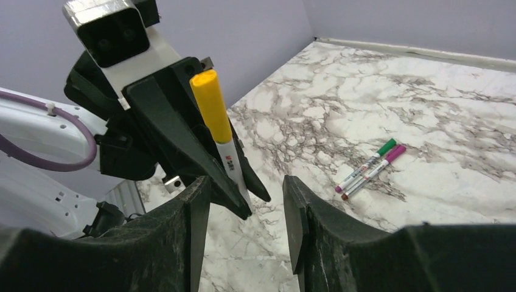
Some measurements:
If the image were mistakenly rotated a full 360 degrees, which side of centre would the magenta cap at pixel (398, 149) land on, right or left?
right
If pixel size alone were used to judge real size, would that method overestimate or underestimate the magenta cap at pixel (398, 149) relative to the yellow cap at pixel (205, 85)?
underestimate
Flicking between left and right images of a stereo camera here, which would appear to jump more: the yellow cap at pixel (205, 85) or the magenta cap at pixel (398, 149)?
the yellow cap
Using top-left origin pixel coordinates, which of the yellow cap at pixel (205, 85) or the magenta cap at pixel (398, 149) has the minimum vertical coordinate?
the yellow cap
